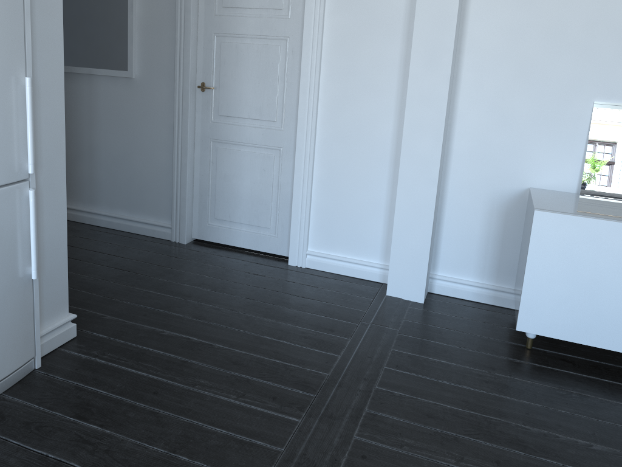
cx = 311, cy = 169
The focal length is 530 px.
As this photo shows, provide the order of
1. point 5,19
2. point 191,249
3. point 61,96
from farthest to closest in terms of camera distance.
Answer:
point 191,249 > point 61,96 > point 5,19

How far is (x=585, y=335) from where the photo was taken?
2.52 m

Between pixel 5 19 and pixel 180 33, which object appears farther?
pixel 180 33

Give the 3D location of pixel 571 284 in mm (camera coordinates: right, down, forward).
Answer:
(1223, 537, 2507)

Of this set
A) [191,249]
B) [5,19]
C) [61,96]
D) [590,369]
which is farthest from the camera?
[191,249]

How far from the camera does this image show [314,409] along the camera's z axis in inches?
82.8

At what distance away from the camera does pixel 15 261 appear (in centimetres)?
205

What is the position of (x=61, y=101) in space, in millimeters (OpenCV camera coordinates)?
(-1060, -287, 2269)

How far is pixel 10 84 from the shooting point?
1931mm

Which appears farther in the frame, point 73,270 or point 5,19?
point 73,270

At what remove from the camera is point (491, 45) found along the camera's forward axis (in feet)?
9.78

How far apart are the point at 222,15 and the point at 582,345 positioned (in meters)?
2.89

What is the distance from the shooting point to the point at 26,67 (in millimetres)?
2003

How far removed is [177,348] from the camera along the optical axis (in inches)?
97.6

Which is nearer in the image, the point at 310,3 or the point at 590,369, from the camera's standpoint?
the point at 590,369

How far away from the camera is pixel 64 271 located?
2416 millimetres

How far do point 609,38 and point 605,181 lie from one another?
75 cm

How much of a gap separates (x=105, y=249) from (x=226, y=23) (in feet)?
5.68

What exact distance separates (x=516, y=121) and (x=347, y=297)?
4.56ft

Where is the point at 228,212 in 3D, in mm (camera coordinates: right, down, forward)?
(-586, 303, 3783)

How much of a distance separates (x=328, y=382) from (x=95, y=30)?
9.62ft

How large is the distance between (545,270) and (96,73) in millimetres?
3206

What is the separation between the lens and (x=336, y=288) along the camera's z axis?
327 centimetres
